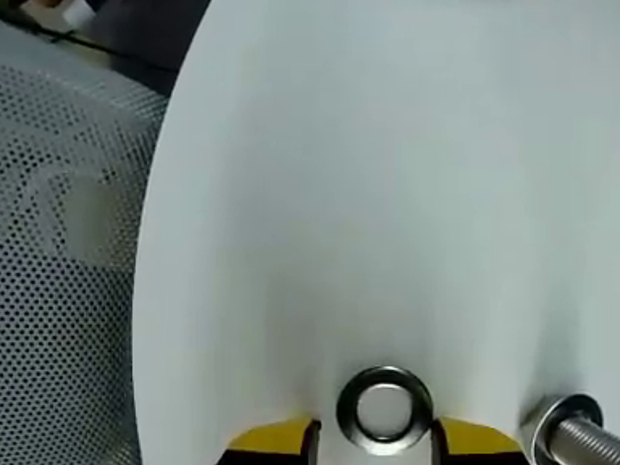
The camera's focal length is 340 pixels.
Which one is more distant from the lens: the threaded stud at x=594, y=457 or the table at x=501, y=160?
the table
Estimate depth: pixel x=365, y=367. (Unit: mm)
123 millimetres
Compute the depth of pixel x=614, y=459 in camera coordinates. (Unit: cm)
5.1 centimetres
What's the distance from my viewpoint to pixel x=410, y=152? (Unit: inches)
5.3 inches
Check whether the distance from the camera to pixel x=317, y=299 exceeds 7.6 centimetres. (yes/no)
yes
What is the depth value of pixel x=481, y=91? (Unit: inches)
5.3 inches
